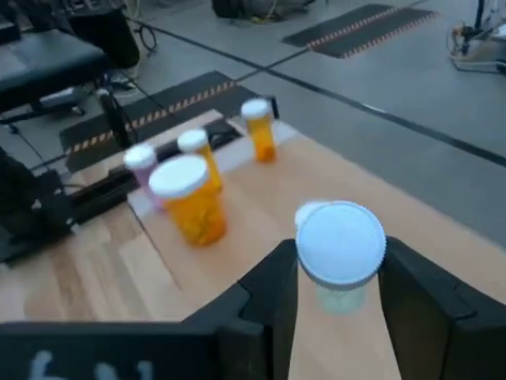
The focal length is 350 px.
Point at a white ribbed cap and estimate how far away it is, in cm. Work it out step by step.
Location: (178, 177)
Edges: (150, 189), (206, 166)
Size in pixels = sqrt((206 - 150)**2 + (189 - 166)**2) = 61 px
True size ~ 4.4 cm
Depth = focal length * true size / size in pixels = 350 * 4.4 / 61 = 25.2 cm
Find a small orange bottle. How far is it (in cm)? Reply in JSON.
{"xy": [257, 108], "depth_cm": 33.9}
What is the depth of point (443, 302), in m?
0.065
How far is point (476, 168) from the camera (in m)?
1.759
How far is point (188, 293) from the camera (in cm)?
25.6
